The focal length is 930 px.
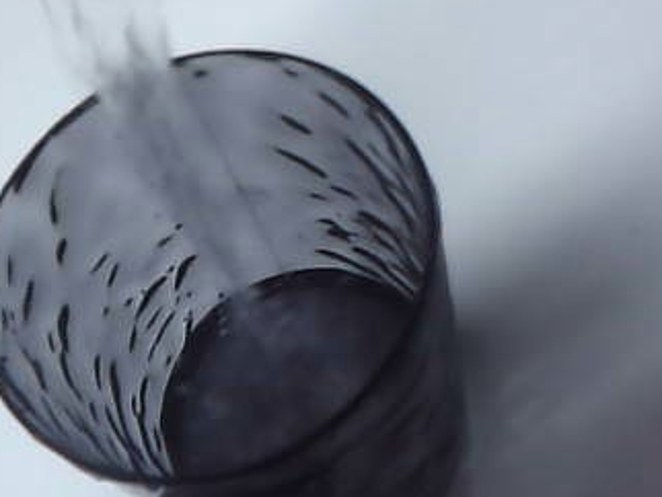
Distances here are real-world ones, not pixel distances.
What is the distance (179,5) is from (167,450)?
0.494 feet

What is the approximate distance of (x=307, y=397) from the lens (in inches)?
8.98

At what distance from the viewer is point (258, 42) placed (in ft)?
0.949

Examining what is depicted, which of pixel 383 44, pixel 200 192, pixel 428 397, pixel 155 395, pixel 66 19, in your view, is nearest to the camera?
pixel 428 397

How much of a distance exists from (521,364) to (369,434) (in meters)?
0.097

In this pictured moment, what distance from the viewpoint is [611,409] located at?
0.219 m

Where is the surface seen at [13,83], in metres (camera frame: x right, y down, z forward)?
(-0.104, -0.054, 0.302)

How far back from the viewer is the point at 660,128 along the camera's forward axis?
0.250 meters

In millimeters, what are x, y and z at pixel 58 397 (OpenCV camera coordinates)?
(-48, 27, 162)

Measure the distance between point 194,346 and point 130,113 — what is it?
0.081 meters

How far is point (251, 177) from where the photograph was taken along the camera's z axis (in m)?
0.192

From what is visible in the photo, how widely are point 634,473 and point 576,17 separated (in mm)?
129

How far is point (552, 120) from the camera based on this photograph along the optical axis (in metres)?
0.257

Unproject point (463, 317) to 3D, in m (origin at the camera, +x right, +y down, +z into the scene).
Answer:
(0.033, 0.017, 0.236)

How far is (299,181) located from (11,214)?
2.35 inches

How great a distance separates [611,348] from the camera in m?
0.226

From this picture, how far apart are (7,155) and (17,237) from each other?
138mm

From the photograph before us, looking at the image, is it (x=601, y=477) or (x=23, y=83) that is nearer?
(x=601, y=477)

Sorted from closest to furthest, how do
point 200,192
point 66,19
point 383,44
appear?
point 200,192, point 383,44, point 66,19

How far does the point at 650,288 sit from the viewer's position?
0.231 meters

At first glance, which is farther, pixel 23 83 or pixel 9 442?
pixel 23 83

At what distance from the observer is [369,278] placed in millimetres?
229

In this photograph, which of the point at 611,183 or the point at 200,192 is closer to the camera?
the point at 200,192
